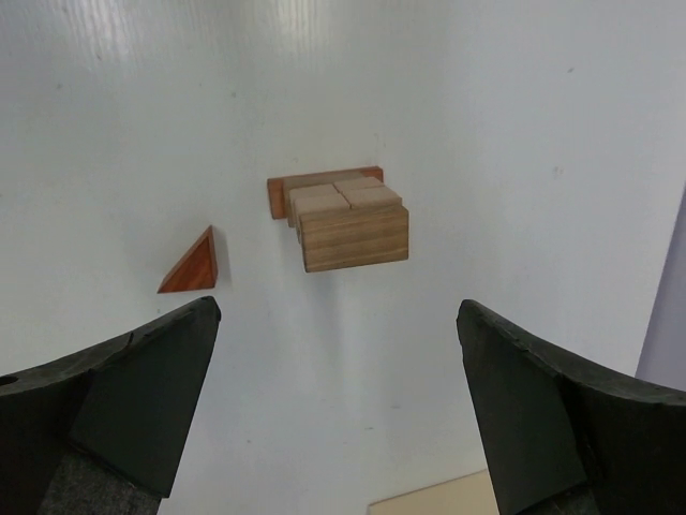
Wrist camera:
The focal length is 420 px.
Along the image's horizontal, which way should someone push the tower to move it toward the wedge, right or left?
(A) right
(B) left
(B) left

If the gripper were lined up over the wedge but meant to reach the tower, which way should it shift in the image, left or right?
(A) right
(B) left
(A) right

